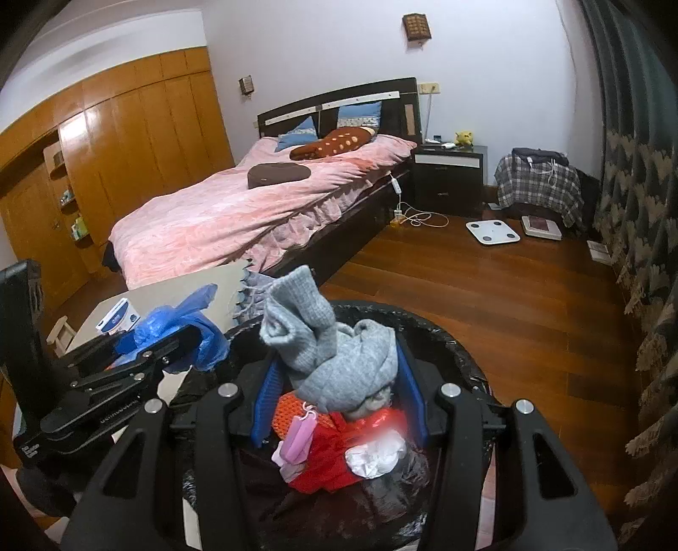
How far away from the viewer does pixel column 522, row 434 sit? No need to be exact. Answer: 5cm.
In this picture, how far from the camera is pixel column 457, row 114? No need to be exact. Answer: 152cm.
Give the depth of pixel column 496, row 83 relative to the camera. No need to be exact. Answer: 119cm.
